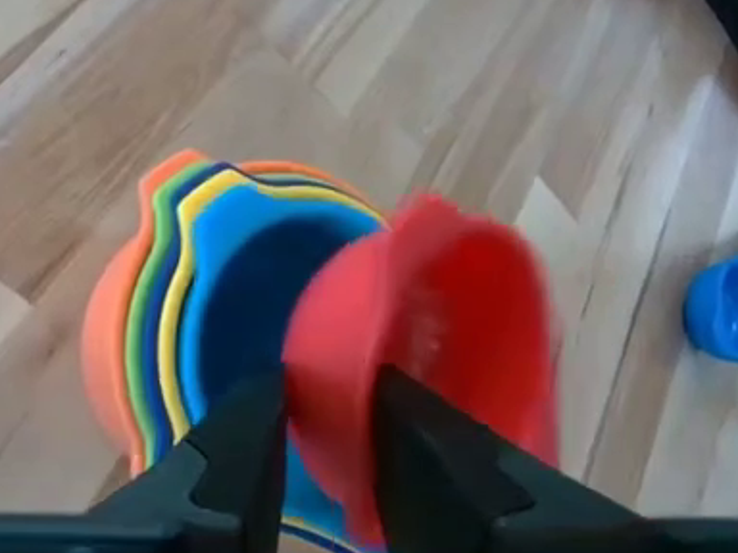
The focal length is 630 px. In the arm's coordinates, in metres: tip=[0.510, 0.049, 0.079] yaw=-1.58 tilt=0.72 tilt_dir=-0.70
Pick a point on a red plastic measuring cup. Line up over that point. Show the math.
Red plastic measuring cup: at (439, 348)
Spot straight below the gripper: (168, 396)
Gap right in the image ~ 0.027 m
Gap up in the image ~ 0.008 m
Image right, in the arm's axes = (cos(yaw), sin(yaw)) = (cos(-1.58), sin(-1.58)) = (-0.009, -1.000)
Image up, in the arm's axes = (-sin(yaw), cos(yaw)) = (1.000, -0.009)
Move = gap right * image right + gap up * image up = 0.027 * (-0.009, -1.000) + 0.008 * (1.000, -0.009) = (0.008, -0.027) m
Goal = tip + move = (0.510, 0.049) + (0.008, -0.027) = (0.518, 0.022) m
Distance to move = sqrt(0.008**2 + (-0.027)**2) = 0.028 m
Lined up already (within 0.02 m)? 0.028 >= 0.02, so no
